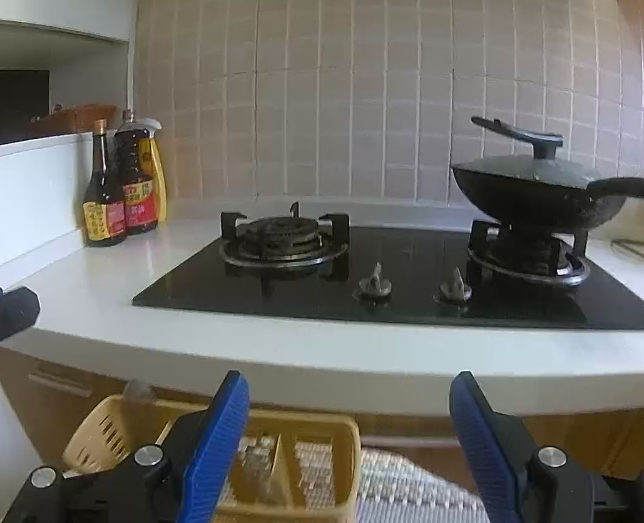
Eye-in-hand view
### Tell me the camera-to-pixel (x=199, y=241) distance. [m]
0.735 m

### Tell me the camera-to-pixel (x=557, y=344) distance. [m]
0.350 m

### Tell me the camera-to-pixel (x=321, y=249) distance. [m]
0.621 m

